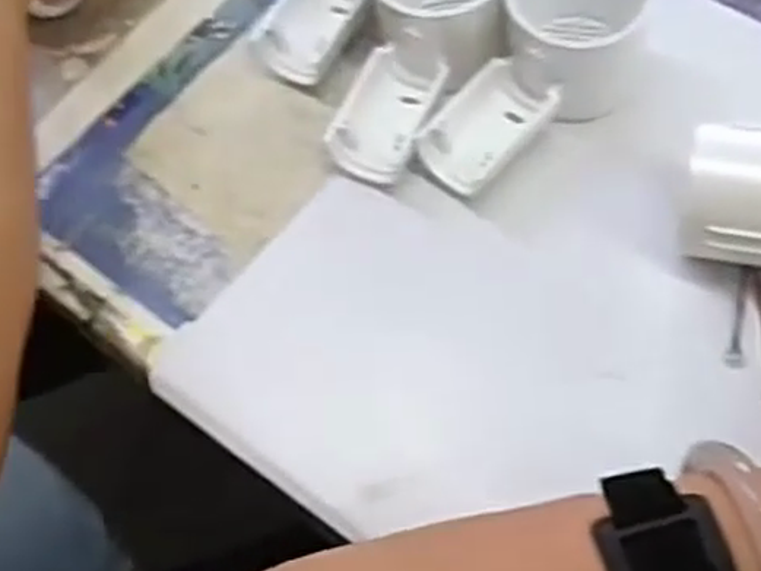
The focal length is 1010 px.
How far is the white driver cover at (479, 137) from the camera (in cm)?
42.4
